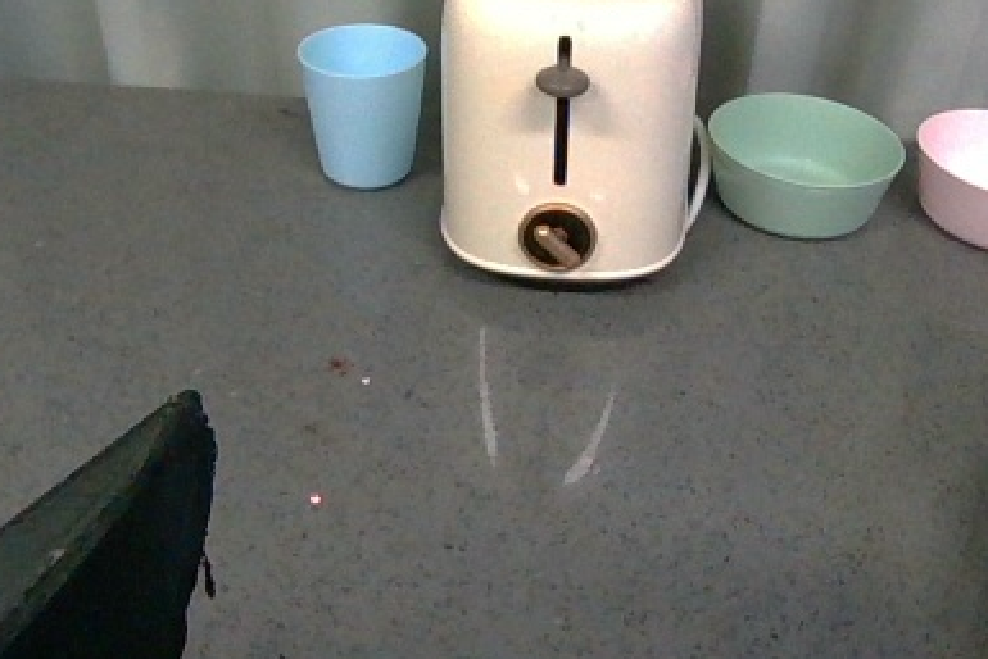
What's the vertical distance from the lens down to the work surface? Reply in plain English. The lens's height over the work surface is 32.8cm.
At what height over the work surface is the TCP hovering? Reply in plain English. To bring its tips level with the work surface, the hand must descend 25.8cm.
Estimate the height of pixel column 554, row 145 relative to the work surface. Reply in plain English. Measured up from the work surface, pixel column 554, row 145 is at 10.1cm.
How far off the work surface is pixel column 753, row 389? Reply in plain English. Pixel column 753, row 389 is 0.0cm above the work surface.
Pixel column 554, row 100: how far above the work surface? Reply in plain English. Relative to the work surface, the height of pixel column 554, row 100 is 12.4cm.
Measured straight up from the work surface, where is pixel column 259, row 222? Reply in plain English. Relative to the work surface, the height of pixel column 259, row 222 is 0.0cm.
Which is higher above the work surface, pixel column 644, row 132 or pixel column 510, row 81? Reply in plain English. Of pixel column 644, row 132 and pixel column 510, row 81, pixel column 510, row 81 is higher.
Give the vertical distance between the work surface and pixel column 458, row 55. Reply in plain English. Measured up from the work surface, pixel column 458, row 55 is at 13.8cm.
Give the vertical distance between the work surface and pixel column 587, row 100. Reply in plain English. Relative to the work surface, the height of pixel column 587, row 100 is 12.5cm.
